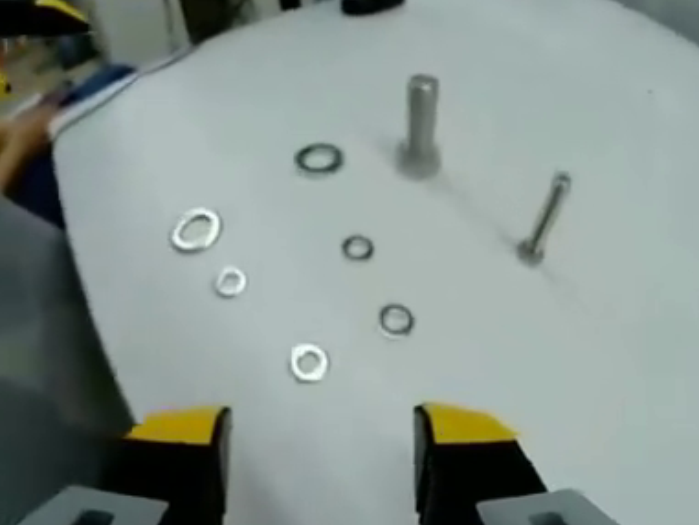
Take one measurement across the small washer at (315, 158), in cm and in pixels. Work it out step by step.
Actual size ≈ 3.4 cm
Edges: (296, 158), (342, 158)
Size in pixels = 342 - 296 = 46 px
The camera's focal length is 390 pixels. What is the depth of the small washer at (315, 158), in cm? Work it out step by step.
Distance = focal length · actual size / size in pixels = 390 · 3.4 / 46 = 28.8 cm
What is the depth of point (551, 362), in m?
0.161
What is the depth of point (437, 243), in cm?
21.9
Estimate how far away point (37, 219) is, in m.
0.258
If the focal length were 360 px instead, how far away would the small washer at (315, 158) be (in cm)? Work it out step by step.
Distance = focal length · actual size / size in pixels = 360 · 3.4 / 46 = 26.6 cm
